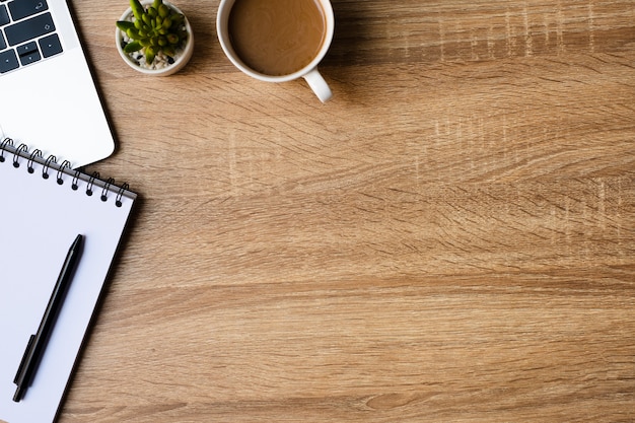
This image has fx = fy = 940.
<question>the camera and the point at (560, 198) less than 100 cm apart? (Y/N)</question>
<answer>Y</answer>
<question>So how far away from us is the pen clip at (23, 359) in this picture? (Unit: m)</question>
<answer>0.75</answer>
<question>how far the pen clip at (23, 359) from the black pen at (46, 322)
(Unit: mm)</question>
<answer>36</answer>
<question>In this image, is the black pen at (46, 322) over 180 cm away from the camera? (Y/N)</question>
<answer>N</answer>
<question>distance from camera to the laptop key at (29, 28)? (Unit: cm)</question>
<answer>74</answer>
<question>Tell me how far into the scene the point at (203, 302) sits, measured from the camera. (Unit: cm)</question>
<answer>75</answer>
